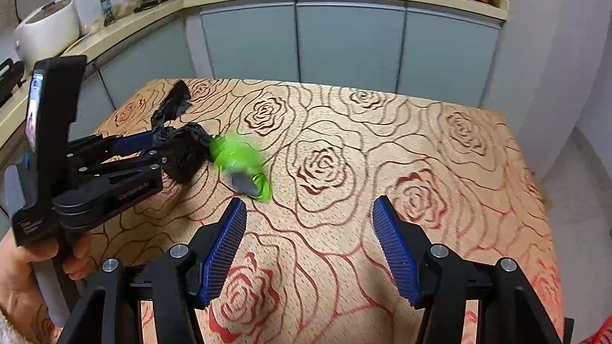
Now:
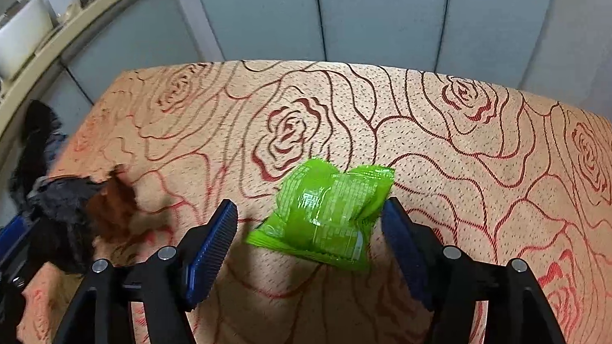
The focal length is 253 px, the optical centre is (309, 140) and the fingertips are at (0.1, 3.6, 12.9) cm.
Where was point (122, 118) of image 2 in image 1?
[157, 105]
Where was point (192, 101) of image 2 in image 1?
[210, 97]
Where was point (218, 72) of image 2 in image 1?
[227, 83]
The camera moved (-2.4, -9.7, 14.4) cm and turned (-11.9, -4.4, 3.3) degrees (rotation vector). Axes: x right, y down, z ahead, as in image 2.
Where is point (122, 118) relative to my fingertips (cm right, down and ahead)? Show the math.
Match in image 1: (157, 105)
Lens distortion: noticeable, but triangulation still works here
Corrected for the turn = (157, 105) rotated by (11.9, 4.4, -3.3) degrees = (173, 60)
Shift in y = 60 - 118 = -58 px
Pixels from centre = 60 - 140 = -80 px
Depth = (focal length * move down - pixels from centre * move ahead) / shift = (253 * (-9.7) - (-80) * 14.4) / (-58) = (-2454.1 - (-1152)) / (-58) = -1302.1 / (-58) = 22.4 cm
Right of the camera ≈ -20.8 cm
Down from the camera ≈ -2.3 cm
Offset = (right, down, depth) - fingertips = (-20.8, -2.3, 22.4) - (0.1, 3.6, 12.9) = (-20.9, -5.9, 9.5) cm
Is that point where the fingertips would close? no
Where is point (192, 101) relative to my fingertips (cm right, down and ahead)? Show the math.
Match in image 1: (210, 97)
Lens distortion: small
Corrected for the turn = (210, 97) rotated by (11.9, 4.4, -3.3) degrees = (223, 48)
Shift in y = 48 - 101 = -53 px
Pixels from centre = 48 - 140 = -92 px
Depth = (focal length * move down - pixels from centre * move ahead) / shift = (253 * (-9.7) - (-92) * 14.4) / (-53) = (-2454.1 - (-1324.8)) / (-53) = -1129.3 / (-53) = 21.3 cm
Right of the camera ≈ -10.8 cm
Down from the camera ≈ -3.5 cm
Offset = (right, down, depth) - fingertips = (-10.8, -3.5, 21.3) - (0.1, 3.6, 12.9) = (-10.9, -7.1, 8.4) cm
Is that point where the fingertips would close? no
